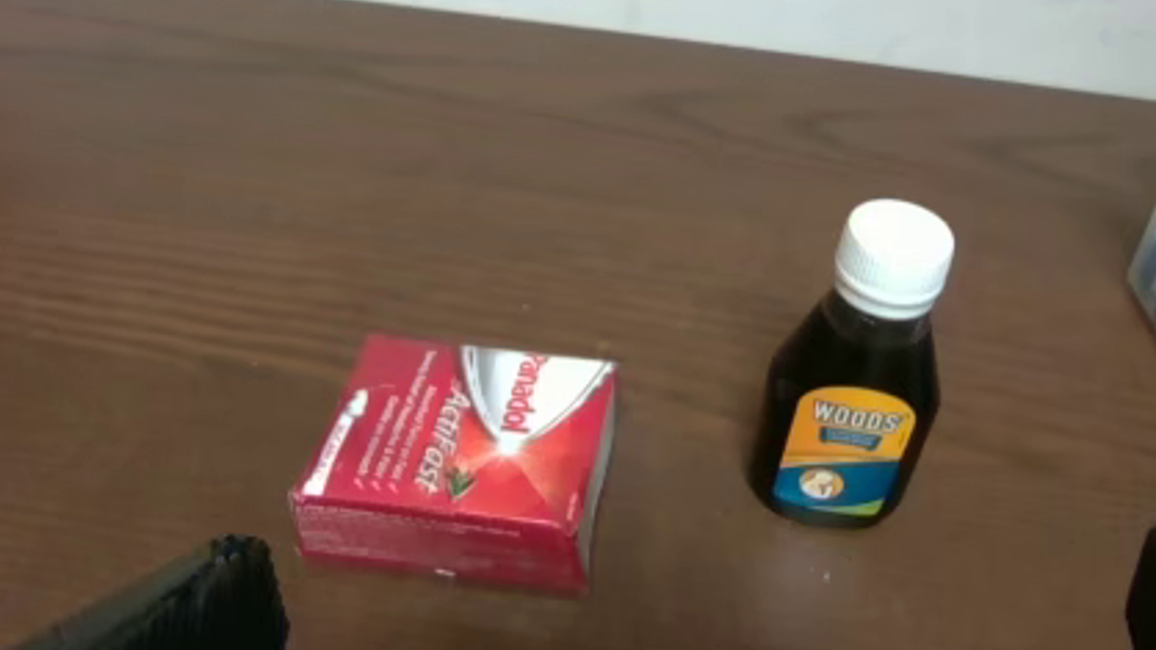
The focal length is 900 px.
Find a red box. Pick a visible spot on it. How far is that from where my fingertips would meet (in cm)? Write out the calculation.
Where the fingertips would meet: at (675, 578), depth ≈ 9.5 cm
Red box: at (452, 479), depth ≈ 26.1 cm
Ahead = object depth − fingertip depth = 26.1 − 9.5 = 16.6 cm
Right of the fingertips ≈ -6.7 cm
Down from the fingertips ≈ 3.0 cm
Distance = √(ahead² + right² + down²) = √(16.6² + (-6.7)² + 3.0²) = 18.2 cm
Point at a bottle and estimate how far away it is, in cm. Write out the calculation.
Position in the image: (853, 396)
Edge pixels: (787, 345), (935, 382)
Size in the image = √((935 − 787)² + (382 − 345)²) = 153 px
Physical size ≈ 4.5 cm
Depth = focal length × physical size / size in the image = 900 × 4.5 / 153 = 26.5 cm
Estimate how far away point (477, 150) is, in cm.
47.1
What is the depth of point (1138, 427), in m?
0.354
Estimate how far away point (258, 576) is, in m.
0.093
